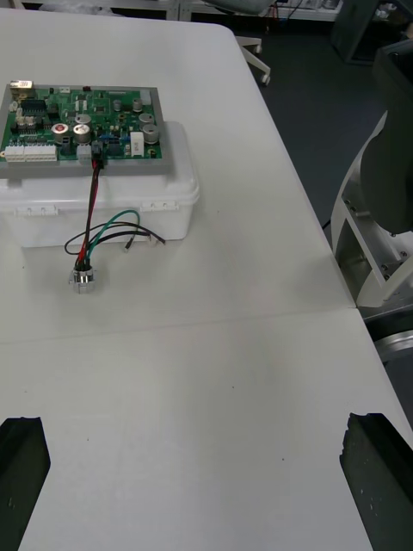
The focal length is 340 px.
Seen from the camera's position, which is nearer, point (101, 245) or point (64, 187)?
point (64, 187)

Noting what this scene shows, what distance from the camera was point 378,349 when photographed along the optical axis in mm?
494

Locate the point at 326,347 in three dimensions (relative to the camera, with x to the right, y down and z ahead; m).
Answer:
(0.167, 0.100, 0.459)

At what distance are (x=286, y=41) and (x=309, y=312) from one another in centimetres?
297.7

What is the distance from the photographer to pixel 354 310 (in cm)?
49.8

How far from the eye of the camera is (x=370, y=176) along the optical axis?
1.247ft

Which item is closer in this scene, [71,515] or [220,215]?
[71,515]

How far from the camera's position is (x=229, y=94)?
78.7 centimetres

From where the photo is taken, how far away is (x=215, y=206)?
0.578 meters

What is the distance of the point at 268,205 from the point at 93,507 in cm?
49.5

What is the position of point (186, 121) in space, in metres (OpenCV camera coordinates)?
(-0.036, -0.318, 0.700)

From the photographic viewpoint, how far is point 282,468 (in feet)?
1.214

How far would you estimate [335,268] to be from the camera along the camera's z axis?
53.8 cm

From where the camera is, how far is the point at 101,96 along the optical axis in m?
0.436

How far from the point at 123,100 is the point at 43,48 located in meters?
0.534

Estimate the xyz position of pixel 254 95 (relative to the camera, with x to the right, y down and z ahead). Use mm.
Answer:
(121, -426, 800)

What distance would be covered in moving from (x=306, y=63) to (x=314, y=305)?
106.19 inches

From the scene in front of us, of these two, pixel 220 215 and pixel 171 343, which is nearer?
pixel 171 343

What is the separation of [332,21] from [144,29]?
267.7 cm

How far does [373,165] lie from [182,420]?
357mm

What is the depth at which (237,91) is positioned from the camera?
0.798m

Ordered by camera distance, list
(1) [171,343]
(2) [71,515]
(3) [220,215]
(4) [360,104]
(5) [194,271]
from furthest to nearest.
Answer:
(4) [360,104]
(3) [220,215]
(5) [194,271]
(1) [171,343]
(2) [71,515]

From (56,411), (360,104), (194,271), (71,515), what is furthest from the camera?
(360,104)
